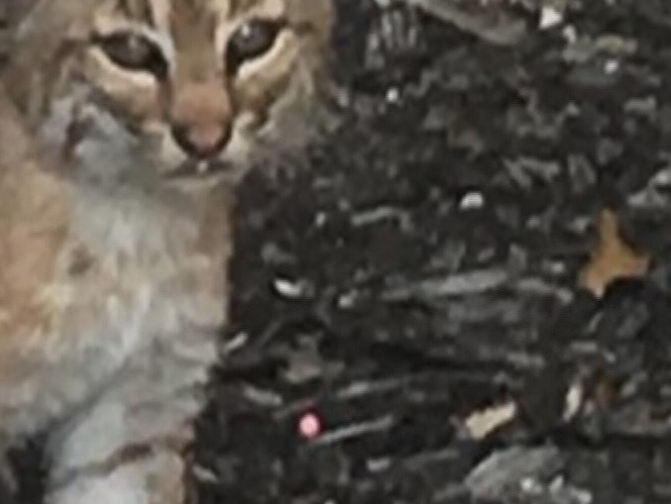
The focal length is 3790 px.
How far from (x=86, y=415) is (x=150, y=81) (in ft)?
1.14

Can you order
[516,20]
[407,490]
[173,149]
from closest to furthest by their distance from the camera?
[173,149]
[407,490]
[516,20]

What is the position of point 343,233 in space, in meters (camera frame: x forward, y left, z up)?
(3.87, -0.01, 0.02)

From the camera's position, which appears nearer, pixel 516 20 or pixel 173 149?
pixel 173 149

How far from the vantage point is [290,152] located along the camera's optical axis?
3106mm

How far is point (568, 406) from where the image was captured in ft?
11.9

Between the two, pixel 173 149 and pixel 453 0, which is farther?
pixel 453 0

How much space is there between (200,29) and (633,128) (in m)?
1.12

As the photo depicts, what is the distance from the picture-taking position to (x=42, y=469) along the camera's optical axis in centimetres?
350

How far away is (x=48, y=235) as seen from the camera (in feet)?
10.0

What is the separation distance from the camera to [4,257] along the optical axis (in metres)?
3.07

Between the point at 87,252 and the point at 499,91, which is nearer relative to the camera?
the point at 87,252

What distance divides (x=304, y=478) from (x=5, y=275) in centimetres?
56

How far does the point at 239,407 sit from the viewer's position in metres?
3.63

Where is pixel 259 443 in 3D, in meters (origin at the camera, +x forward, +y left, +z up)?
(3.59, 0.07, -0.18)

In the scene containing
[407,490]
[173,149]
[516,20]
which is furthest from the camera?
[516,20]

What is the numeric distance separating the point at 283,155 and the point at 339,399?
58cm

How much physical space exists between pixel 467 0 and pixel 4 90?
1.22 metres

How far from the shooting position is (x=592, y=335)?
372 centimetres

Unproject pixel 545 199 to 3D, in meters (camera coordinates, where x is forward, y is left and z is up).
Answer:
(3.91, -0.22, 0.05)

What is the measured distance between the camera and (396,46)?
416 centimetres

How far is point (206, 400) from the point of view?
11.5 ft

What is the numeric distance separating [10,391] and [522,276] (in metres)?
0.84
